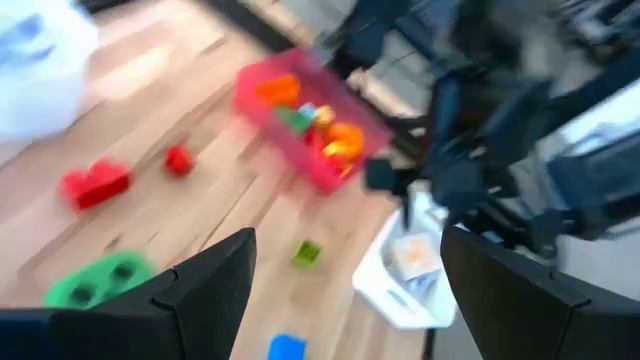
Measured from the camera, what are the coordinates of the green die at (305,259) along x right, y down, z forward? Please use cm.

(-2.5, 10.8, 45.9)

